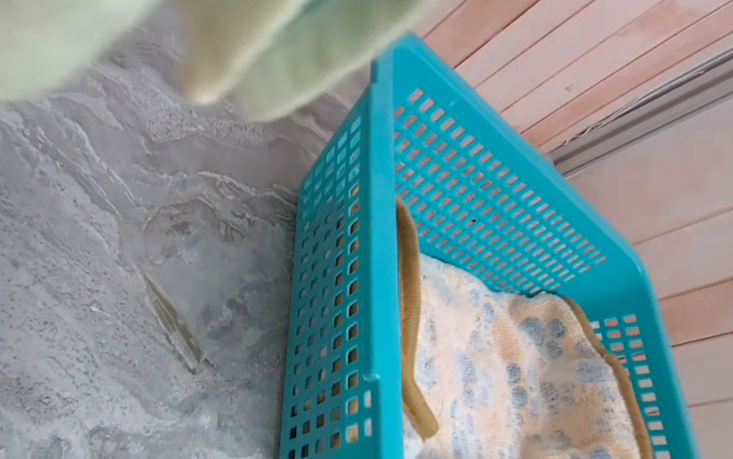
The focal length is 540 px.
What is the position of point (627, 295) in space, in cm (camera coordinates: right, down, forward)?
(21.8, 5.6, 50.4)

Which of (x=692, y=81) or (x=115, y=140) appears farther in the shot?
(x=692, y=81)

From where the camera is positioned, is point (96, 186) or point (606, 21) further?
point (606, 21)

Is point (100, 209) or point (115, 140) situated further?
point (115, 140)

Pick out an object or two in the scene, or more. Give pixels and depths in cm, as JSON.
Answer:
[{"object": "peach paw-print towel", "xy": [518, 388], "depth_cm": 44.1}, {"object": "teal basket", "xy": [327, 322], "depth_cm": 26.5}]

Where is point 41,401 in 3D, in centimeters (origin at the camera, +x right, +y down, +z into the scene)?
(-13.2, 6.5, 19.6)

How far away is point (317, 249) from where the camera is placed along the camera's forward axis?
0.309 metres

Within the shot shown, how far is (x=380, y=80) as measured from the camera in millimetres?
288

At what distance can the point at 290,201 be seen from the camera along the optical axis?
358 millimetres

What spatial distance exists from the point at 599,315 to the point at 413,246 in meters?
0.288

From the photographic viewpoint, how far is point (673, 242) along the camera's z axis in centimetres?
73.8

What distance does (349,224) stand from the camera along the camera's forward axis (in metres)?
0.278

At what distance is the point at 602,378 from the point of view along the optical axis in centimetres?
45.0

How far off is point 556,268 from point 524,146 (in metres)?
0.143

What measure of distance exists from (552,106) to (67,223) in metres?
0.626

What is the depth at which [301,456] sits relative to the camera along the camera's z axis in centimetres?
24.8

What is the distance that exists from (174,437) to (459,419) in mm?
208

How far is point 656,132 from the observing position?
0.769 m
